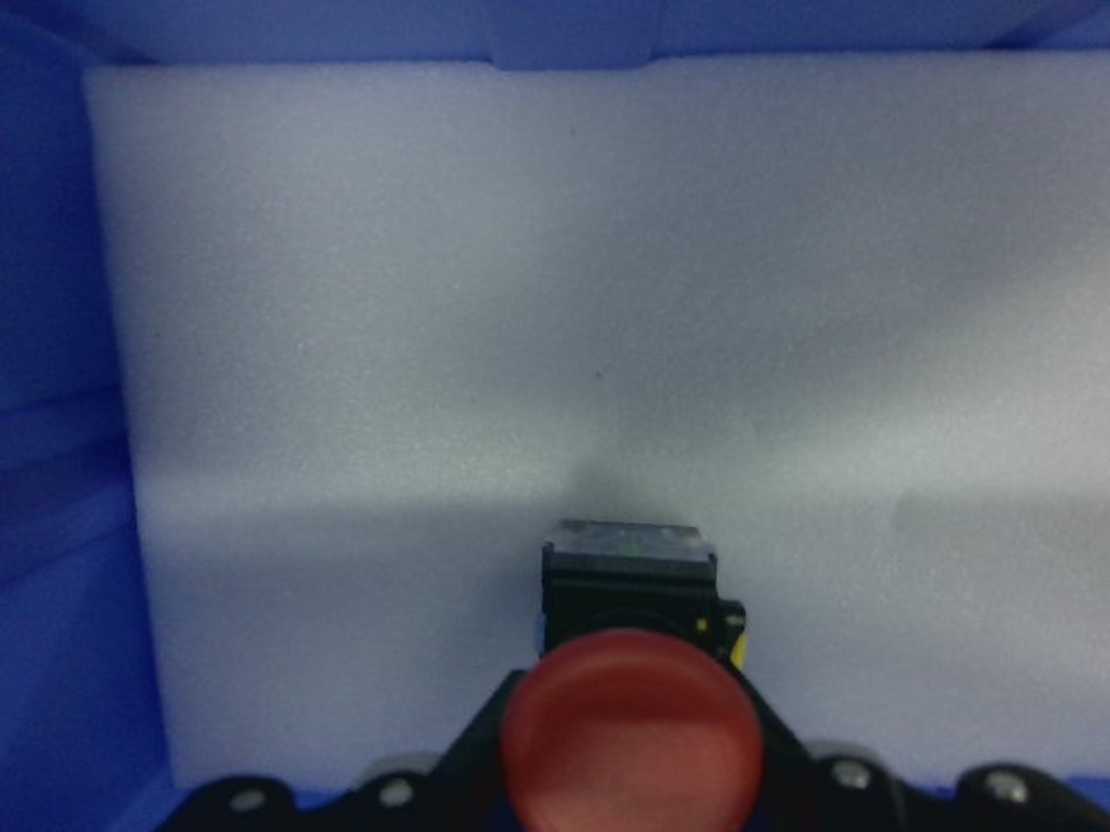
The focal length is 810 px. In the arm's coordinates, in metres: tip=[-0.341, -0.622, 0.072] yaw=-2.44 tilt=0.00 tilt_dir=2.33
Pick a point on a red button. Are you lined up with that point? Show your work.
Red button: pixel (633, 737)
Where the gripper would land: (617, 706)
Offset right in the picture ≈ 0.001 m
Offset up in the picture ≈ 0.014 m, after correcting for the viewing angle (in raw pixels, the point is below the landing spot)
Picture right, in the arm's axes = (cos(yaw), sin(yaw)) = (cos(-2.44), sin(-2.44)) = (-0.764, -0.645)
Picture up, in the arm's axes = (-sin(yaw), cos(yaw)) = (0.645, -0.764)
Move = offset right × picture right + offset up × picture up = 0.001 × (-0.764, -0.645) + 0.014 × (0.645, -0.764) = (0.008, -0.011) m
Target = tip + move = (-0.341, -0.622) + (0.008, -0.011) = (-0.333, -0.633) m
Length of the move = √(0.008² + (-0.011)²) = 0.014 m
Lined up (within 0.02 m)? 0.014 < 0.02, so yes
